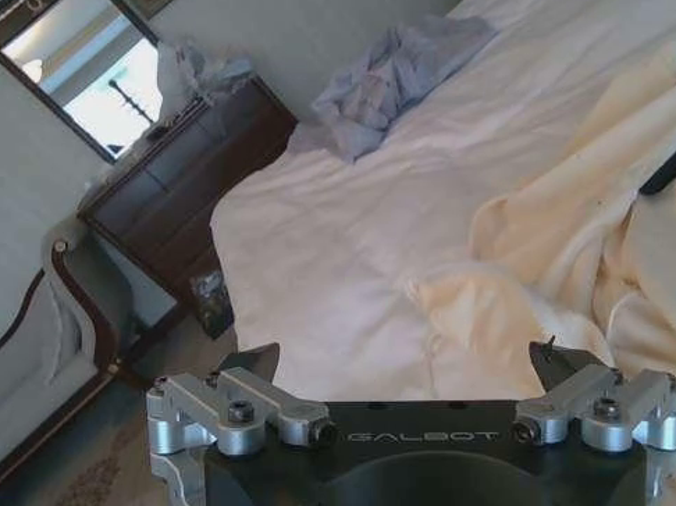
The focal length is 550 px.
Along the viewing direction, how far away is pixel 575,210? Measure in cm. 38.0 cm.
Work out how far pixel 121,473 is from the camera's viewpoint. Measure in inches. 91.1 in.
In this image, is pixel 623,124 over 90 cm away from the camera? No.
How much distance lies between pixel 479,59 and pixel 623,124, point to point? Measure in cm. 58.3 cm.
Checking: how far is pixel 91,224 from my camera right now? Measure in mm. 2759 mm.
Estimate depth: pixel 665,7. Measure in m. 0.580 m.
